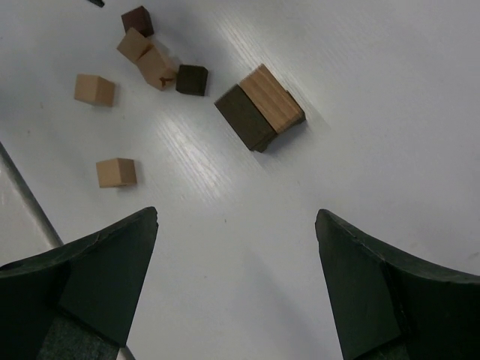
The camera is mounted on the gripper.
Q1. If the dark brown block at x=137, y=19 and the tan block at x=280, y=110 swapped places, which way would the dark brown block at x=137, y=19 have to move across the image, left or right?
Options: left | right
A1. right

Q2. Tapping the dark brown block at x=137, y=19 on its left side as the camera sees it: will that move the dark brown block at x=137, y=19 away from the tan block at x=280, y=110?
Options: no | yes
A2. no

